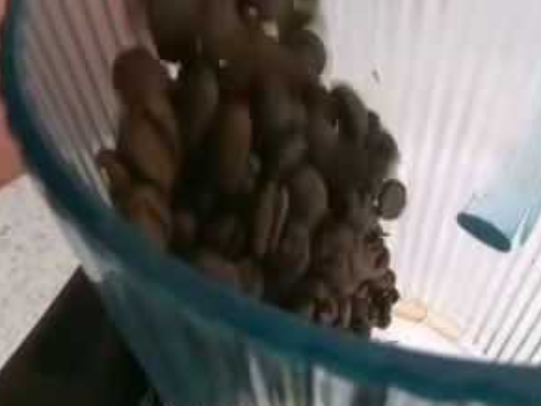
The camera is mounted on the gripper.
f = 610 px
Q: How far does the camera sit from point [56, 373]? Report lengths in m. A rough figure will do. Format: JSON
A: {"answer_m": 0.08}
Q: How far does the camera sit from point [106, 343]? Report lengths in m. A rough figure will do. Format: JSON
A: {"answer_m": 0.08}
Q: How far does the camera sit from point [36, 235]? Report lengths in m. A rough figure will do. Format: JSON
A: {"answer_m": 0.27}
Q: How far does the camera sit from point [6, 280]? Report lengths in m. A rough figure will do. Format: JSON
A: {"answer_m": 0.27}
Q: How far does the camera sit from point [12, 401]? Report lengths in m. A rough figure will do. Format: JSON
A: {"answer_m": 0.08}
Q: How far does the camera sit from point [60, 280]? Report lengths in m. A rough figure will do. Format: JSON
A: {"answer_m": 0.32}
